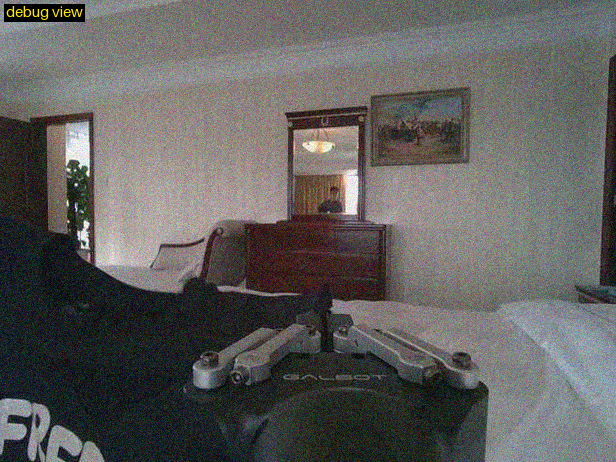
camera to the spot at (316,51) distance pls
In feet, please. Looks like 11.1 ft.
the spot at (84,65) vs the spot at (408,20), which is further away The spot at (84,65) is more distant.
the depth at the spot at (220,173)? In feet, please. It's 12.3 ft away.
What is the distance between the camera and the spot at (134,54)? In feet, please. Around 11.7 ft.
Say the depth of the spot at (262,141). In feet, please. Depth: 11.8 ft.
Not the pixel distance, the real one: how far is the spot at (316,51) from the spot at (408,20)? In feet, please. Around 2.7 ft.
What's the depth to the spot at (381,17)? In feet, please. About 9.6 ft from the camera.
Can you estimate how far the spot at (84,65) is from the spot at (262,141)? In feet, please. Estimated: 6.7 ft.
